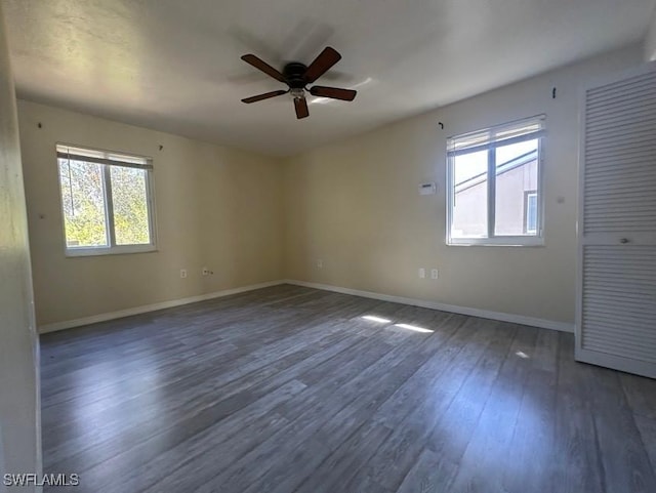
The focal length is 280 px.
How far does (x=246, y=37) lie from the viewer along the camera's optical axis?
6.77 feet

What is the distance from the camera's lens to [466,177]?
11.2 feet

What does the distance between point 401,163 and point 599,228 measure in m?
2.32

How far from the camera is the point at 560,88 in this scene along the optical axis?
2.71 m

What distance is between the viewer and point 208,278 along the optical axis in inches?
181

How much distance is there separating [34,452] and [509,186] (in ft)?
13.3

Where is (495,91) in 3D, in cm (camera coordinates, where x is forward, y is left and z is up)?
(307, -184, 170)

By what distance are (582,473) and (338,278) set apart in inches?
148

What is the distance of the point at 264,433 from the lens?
1.53m

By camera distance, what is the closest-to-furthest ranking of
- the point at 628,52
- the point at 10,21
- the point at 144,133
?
1. the point at 10,21
2. the point at 628,52
3. the point at 144,133

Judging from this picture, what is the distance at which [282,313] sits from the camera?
3.70 meters

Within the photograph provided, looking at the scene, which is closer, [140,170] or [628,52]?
[628,52]

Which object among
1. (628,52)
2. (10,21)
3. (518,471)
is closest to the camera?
(518,471)

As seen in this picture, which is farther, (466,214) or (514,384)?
(466,214)

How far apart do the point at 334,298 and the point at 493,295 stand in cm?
217

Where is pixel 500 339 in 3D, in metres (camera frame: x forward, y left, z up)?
(2.66, -1.64, -0.89)

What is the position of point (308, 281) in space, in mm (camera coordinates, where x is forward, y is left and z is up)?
(5371, 384, -670)

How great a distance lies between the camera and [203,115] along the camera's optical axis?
343 cm

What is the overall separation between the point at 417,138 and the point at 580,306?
8.44 feet

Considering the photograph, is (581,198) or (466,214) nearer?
(581,198)

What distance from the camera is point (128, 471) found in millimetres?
1295

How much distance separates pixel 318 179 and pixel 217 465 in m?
4.33

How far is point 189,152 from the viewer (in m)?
4.32
